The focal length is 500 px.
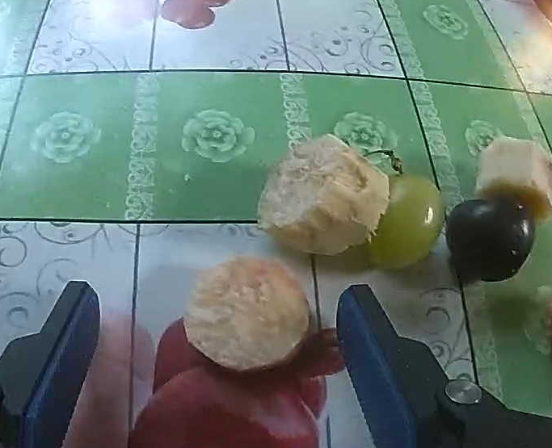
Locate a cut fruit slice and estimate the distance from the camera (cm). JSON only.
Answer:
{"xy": [247, 313], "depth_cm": 11.9}

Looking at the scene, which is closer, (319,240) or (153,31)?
(319,240)

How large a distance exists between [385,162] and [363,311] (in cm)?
6.9

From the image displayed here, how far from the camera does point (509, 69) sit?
200 millimetres

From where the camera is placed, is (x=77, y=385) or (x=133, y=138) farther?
(x=133, y=138)

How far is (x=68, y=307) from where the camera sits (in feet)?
0.332

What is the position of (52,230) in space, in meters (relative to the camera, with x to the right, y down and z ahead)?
(-0.064, 0.003, 0.133)

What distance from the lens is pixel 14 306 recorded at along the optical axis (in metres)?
0.121

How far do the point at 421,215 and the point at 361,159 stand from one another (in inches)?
0.91

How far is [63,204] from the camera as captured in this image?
13.7cm

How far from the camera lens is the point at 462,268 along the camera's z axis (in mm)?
143

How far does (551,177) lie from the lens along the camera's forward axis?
0.471ft

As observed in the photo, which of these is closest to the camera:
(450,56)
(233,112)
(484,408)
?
(484,408)

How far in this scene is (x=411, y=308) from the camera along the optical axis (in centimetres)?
14.1

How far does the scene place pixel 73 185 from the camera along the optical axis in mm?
141

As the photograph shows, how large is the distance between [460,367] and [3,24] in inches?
8.11

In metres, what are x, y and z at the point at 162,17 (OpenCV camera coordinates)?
(-0.043, -0.080, 0.179)

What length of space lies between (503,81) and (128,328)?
0.179 meters
